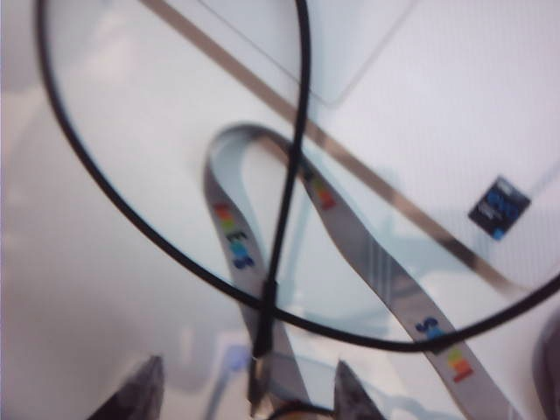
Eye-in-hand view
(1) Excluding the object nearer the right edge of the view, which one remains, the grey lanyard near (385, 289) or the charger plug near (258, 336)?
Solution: The charger plug
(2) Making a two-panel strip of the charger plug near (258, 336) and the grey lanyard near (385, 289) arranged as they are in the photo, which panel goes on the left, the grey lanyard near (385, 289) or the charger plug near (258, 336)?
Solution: The charger plug
